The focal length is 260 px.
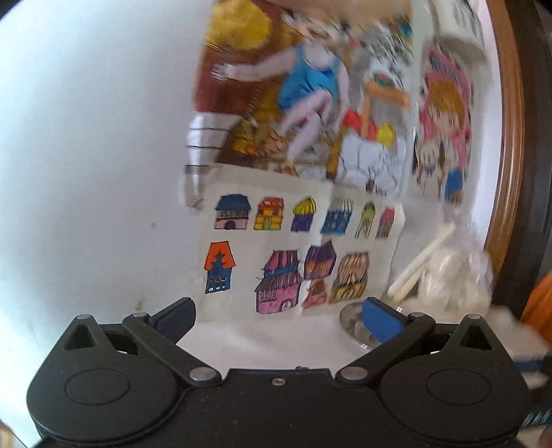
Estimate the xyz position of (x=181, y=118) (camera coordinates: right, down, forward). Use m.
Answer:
(-0.117, -0.144, 0.274)

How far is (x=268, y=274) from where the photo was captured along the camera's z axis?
38.6cm

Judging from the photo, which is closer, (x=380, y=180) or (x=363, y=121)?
(x=363, y=121)

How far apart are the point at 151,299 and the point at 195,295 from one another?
0.213 ft

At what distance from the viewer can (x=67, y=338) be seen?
63mm

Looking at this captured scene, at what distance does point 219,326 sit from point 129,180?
238 millimetres

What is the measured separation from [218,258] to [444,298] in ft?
1.53

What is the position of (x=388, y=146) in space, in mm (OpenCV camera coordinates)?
(191, -159, 401)

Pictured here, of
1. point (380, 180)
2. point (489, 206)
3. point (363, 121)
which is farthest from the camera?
point (489, 206)

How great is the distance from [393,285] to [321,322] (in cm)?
19.9

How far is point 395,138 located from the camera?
15.81 inches

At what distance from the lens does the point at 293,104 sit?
0.32 meters

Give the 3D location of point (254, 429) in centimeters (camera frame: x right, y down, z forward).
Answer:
(-0.5, 3.9, 4.2)

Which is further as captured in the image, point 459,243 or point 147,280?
point 459,243

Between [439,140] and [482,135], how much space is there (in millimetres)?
255

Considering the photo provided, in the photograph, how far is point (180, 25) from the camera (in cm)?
22.7

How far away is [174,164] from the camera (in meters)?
0.29

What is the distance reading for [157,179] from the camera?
287 millimetres

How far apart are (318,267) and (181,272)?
21.3 centimetres

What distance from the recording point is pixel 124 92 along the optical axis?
0.23 meters

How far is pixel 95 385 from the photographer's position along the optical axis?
0.04 meters

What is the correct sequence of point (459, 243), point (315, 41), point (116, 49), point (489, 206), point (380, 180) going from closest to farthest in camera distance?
point (116, 49)
point (315, 41)
point (380, 180)
point (459, 243)
point (489, 206)

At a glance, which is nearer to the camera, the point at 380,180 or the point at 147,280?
the point at 147,280
